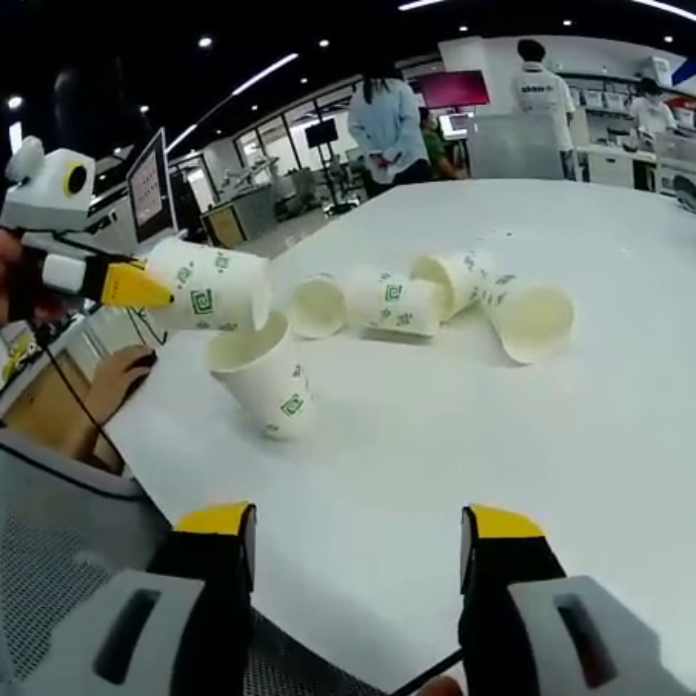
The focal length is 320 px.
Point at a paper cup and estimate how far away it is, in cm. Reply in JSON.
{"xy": [256, 364], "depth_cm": 21.1}
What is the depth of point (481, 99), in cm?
197.2
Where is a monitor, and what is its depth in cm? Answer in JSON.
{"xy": [444, 88], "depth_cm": 198.4}
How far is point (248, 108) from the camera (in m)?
4.206
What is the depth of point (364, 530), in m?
0.186
